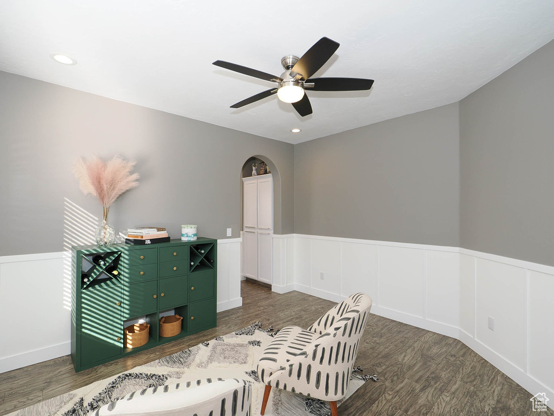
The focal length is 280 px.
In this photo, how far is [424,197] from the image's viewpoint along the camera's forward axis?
3.49m

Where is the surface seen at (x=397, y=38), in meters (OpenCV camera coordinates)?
(0.87, -1.22, 2.04)

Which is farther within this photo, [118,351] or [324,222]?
[324,222]

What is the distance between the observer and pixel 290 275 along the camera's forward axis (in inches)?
199

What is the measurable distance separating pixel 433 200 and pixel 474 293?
110cm

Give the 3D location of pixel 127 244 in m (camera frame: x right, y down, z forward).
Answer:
(-1.56, 0.37, 2.95)

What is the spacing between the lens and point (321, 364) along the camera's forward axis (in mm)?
1751

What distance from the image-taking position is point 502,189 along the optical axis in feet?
8.43

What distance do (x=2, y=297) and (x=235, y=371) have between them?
2146 mm

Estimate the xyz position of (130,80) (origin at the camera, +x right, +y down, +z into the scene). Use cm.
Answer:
(-140, -121, 270)

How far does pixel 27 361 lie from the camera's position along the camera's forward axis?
2576 millimetres

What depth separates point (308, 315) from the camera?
3.85m

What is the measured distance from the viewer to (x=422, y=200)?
11.5 ft

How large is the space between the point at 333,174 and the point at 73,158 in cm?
339

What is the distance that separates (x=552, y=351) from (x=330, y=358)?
1.69 metres

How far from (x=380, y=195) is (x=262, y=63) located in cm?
243

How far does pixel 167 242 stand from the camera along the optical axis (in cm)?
313

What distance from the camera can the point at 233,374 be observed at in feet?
8.14

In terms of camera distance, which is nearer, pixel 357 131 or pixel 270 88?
pixel 270 88

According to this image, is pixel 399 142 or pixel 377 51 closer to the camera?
pixel 377 51

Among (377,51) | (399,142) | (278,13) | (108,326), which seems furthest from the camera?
(399,142)

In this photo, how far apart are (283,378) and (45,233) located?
2.57 meters

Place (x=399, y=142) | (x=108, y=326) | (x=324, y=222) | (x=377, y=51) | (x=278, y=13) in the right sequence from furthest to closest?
1. (x=324, y=222)
2. (x=399, y=142)
3. (x=108, y=326)
4. (x=377, y=51)
5. (x=278, y=13)
